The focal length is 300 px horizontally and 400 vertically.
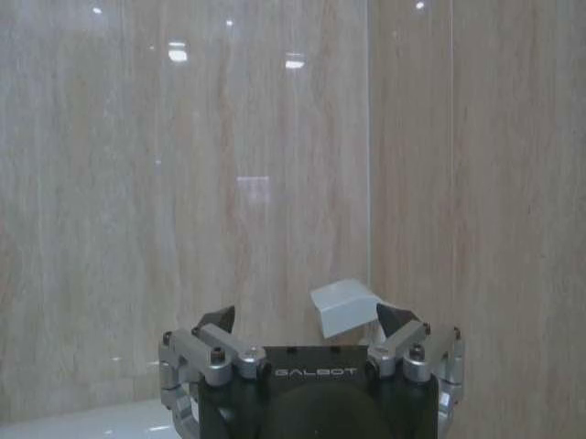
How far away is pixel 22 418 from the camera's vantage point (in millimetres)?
514

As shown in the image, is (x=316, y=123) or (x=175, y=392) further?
(x=316, y=123)

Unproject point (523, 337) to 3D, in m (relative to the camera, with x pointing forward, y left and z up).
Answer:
(0.312, -0.239, -0.088)

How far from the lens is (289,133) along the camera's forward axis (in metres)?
0.611

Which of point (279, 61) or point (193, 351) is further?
point (279, 61)

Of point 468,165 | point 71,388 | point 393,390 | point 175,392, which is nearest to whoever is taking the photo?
point 393,390

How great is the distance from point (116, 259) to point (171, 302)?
0.114m

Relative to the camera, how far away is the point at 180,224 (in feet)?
1.854

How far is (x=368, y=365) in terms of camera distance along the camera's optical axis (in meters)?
0.138

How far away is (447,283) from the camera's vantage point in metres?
0.421

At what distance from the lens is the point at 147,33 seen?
0.555 meters

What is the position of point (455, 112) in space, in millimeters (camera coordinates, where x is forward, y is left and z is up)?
(405, -217, 116)

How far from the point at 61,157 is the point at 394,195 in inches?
23.50

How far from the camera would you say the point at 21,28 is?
1.714 feet

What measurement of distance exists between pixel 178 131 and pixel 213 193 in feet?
0.356

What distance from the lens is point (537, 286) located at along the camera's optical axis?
0.297 m

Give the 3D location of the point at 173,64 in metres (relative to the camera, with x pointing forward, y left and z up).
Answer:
(0.561, 0.232, 0.228)

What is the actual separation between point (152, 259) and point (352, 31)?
21.44 inches

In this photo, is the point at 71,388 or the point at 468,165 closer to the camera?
the point at 468,165

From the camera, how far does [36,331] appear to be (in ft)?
1.703

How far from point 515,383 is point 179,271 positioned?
0.524 m

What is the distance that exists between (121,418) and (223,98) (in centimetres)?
44.6

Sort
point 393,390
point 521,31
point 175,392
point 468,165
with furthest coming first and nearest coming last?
point 468,165 > point 521,31 > point 175,392 > point 393,390
